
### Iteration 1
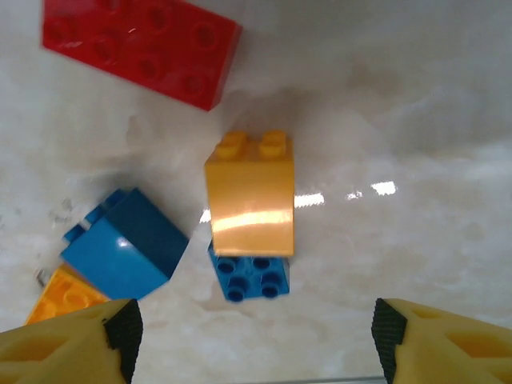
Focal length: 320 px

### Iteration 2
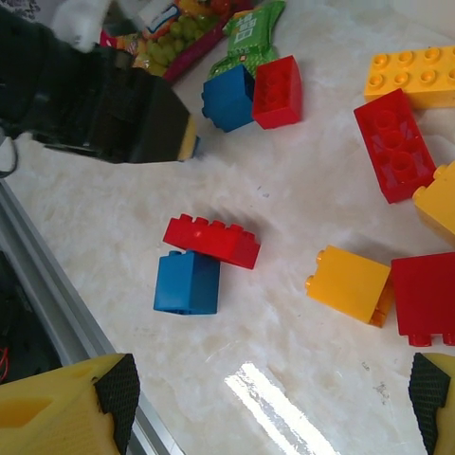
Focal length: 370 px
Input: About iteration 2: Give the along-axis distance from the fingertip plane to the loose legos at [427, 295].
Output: About 3.1 inches
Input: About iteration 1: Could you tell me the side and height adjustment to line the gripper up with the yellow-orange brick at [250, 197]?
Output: 0.1 inches to the left and 0.9 inches up

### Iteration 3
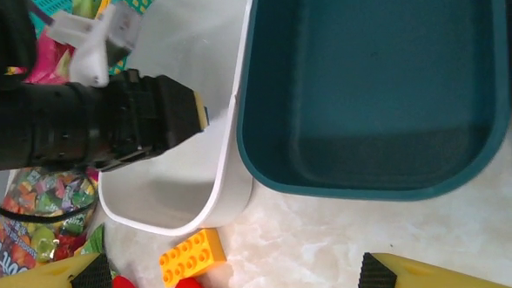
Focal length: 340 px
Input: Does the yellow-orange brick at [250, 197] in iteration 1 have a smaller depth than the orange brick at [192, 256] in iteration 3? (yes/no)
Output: Yes

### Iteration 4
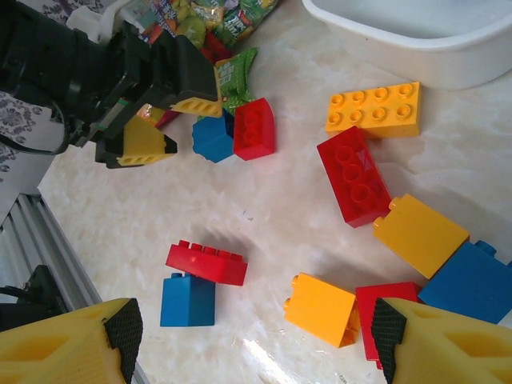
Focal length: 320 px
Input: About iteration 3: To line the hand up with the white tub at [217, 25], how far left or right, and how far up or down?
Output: 0.7 inches to the left and 0.9 inches up
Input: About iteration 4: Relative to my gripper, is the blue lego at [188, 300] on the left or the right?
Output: Left
